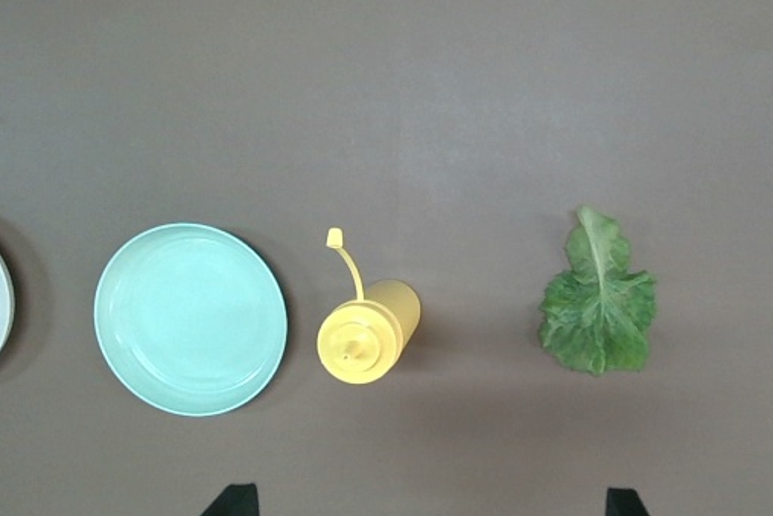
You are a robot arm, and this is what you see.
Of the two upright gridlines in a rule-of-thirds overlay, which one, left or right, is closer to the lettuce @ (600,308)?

right

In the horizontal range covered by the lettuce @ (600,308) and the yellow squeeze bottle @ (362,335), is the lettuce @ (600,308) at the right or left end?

right

